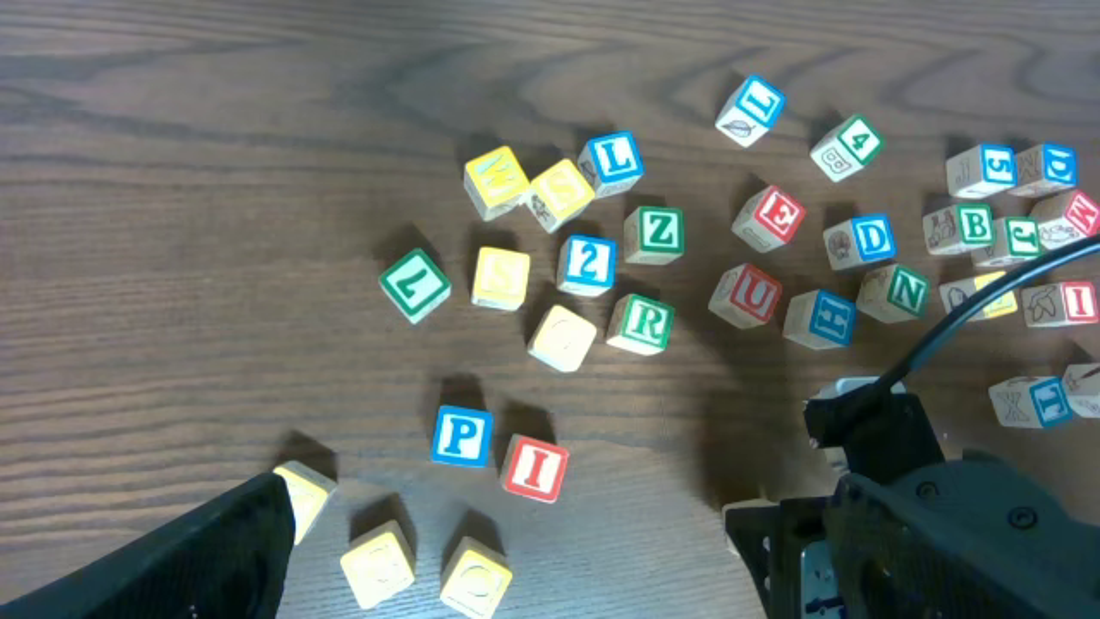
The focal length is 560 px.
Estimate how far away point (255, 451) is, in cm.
31.6
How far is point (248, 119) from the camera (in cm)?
34.4
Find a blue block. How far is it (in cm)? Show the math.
Position in the image: (464, 423)
Edge pixels: (458, 464), (466, 410)
Size in the image = sqrt((466 - 458)^2 + (464 - 410)^2) = 55 px
Real size: about 3.0 cm
Depth = focal length * real size / size in the image = 560 * 3.0 / 55 = 30.5 cm
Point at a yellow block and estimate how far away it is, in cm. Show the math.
Position in the image: (375, 564)
Edge pixels: (349, 580), (409, 550)
Size in the image = sqrt((409 - 349)^2 + (580 - 550)^2) = 67 px
Real size: about 3.3 cm
Depth = focal length * real size / size in the image = 560 * 3.3 / 67 = 27.6 cm
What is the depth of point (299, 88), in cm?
35.3
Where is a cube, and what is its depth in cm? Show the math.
Position in the image: (655, 222)
Edge pixels: (624, 235), (683, 235)
Size in the image = 683 - 624 = 59 px
Real size: about 3.7 cm
Depth = focal length * real size / size in the image = 560 * 3.7 / 59 = 35.1 cm
